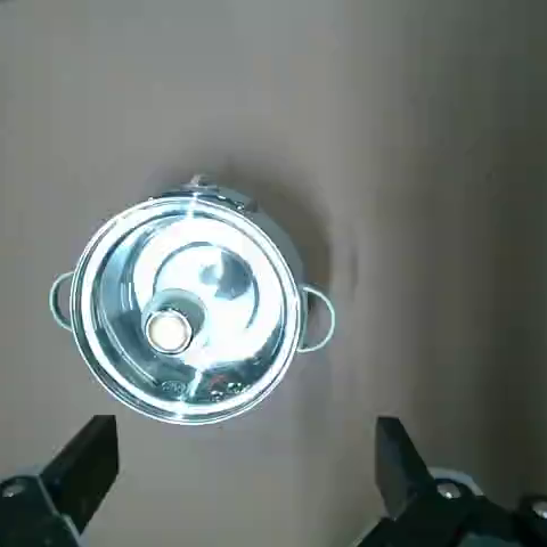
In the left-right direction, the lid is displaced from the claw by 78 millimetres to the left.
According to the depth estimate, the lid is 416 millimetres from the camera.
